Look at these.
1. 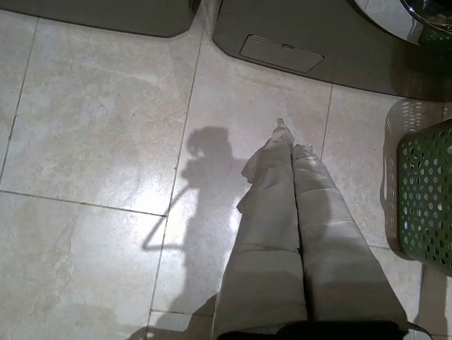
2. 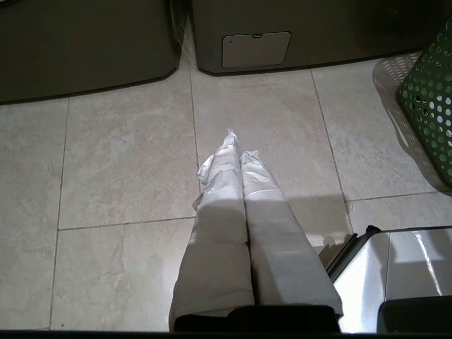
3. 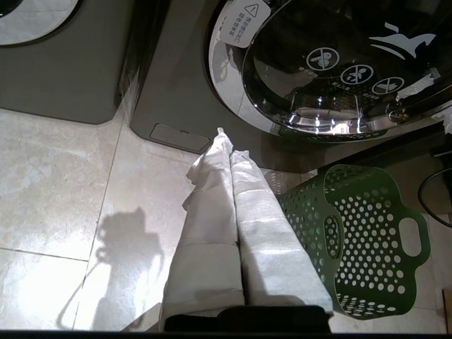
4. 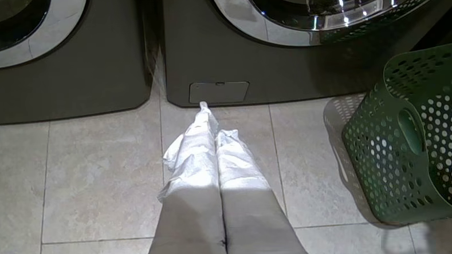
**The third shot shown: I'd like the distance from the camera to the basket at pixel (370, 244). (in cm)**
Roughly 97.2 cm.

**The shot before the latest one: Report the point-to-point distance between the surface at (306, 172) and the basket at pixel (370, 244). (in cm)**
Roughly 32.7 cm.

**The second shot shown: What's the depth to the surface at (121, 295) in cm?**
Roughly 65.8 cm.

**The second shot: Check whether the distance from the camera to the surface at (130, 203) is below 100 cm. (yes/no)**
Yes.

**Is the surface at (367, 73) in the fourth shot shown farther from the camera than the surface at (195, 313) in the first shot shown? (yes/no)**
Yes.

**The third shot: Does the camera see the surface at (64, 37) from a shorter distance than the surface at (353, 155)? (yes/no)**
Yes.

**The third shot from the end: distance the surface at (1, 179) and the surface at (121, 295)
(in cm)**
Roughly 43.2 cm.

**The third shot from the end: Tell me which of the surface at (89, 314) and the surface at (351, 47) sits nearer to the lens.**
The surface at (89, 314).

